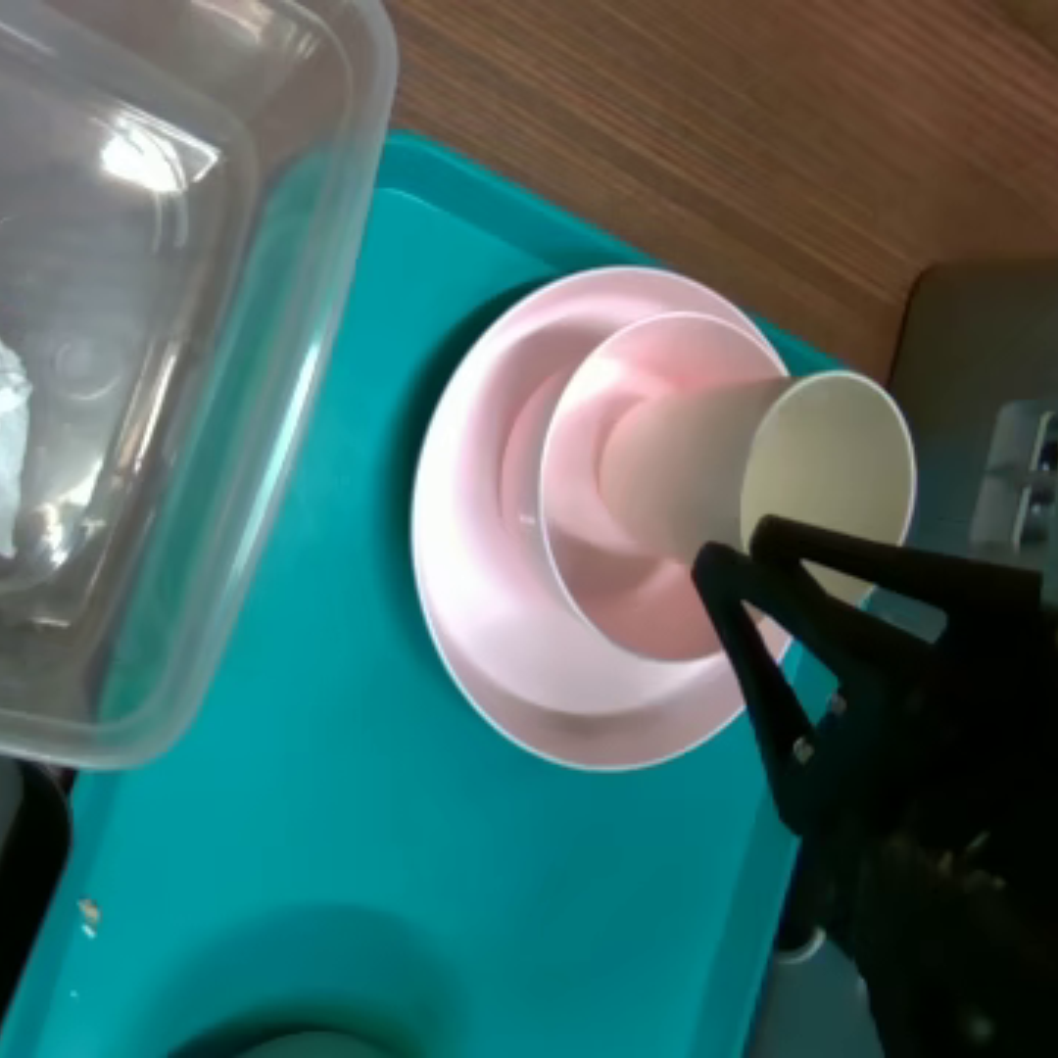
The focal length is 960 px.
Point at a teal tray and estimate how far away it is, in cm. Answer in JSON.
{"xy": [354, 871], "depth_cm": 34.2}
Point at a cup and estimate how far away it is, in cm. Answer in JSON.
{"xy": [777, 445], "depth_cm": 29.9}
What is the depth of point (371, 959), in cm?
34.7
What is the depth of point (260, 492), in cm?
21.4
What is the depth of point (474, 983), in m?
0.366
